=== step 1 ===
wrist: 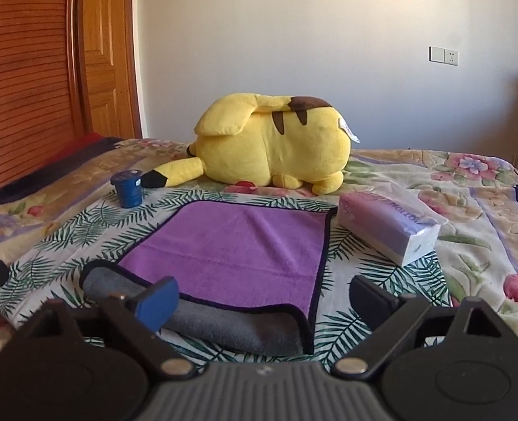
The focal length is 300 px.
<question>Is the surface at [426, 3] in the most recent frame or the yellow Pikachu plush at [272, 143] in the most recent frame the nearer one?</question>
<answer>The yellow Pikachu plush at [272, 143] in the most recent frame is closer.</answer>
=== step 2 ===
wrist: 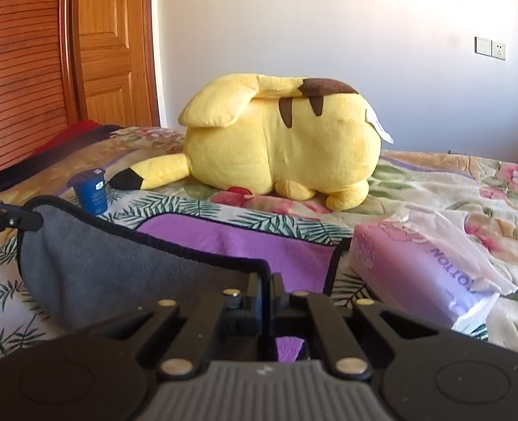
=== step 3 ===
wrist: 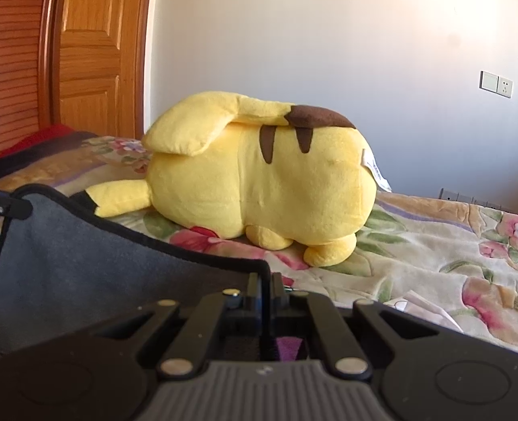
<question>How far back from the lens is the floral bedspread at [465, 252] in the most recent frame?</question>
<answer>About 45.4 centimeters from the camera.</answer>
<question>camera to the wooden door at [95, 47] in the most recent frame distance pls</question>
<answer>Somewhere near 123.4 centimeters.</answer>
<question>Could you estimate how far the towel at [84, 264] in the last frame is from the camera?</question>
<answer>19.5 centimeters from the camera.</answer>
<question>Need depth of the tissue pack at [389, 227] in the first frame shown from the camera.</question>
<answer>About 39.3 centimeters.</answer>
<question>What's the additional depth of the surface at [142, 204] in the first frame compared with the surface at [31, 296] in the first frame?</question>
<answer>27.6 centimeters more distance.</answer>
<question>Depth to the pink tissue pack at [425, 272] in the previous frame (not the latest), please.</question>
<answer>About 22.5 centimeters.</answer>
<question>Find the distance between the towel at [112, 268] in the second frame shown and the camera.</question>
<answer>18.8 centimeters or so.</answer>
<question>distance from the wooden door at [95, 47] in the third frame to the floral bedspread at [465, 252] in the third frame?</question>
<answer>That's roughly 175.4 centimeters.</answer>
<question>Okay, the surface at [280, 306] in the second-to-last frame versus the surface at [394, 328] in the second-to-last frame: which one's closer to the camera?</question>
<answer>The closer one is the surface at [394, 328] in the second-to-last frame.</answer>
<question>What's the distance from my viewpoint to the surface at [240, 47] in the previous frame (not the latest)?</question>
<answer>That's 146.4 centimeters.</answer>
